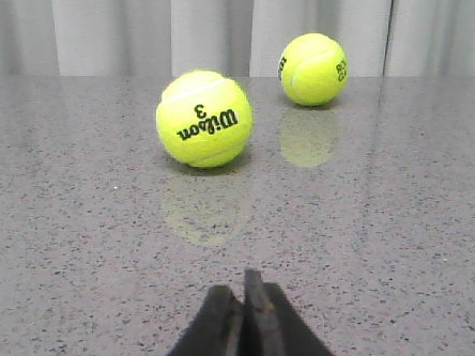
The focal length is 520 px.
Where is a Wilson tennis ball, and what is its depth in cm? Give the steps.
Position in the image: (203, 115)
Edges: (204, 71), (204, 167)
Span in pixels = 167 - 71 = 96 px
True span ≈ 6.9 cm
Depth = focal length · true span / span in pixels = 520 · 6.9 / 96 = 37.4 cm
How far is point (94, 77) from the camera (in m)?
0.67
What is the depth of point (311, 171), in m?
0.39
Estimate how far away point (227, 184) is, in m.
0.37
